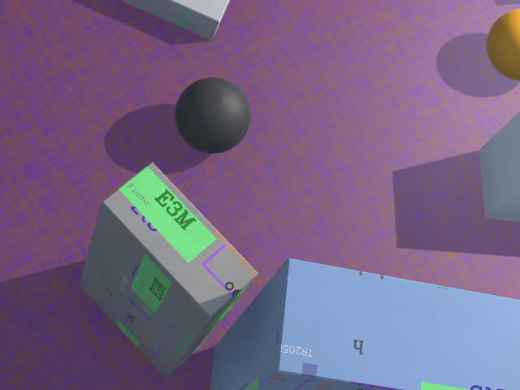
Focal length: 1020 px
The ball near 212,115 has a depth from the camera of 73.3 centimetres.
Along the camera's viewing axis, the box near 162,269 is 57.1 centimetres out.
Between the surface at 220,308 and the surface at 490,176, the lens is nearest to the surface at 220,308.
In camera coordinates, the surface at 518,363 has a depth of 55.5 centimetres.
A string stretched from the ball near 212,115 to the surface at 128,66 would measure 10.0 centimetres.
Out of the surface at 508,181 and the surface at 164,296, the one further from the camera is the surface at 508,181.
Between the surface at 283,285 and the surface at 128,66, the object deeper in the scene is the surface at 128,66.
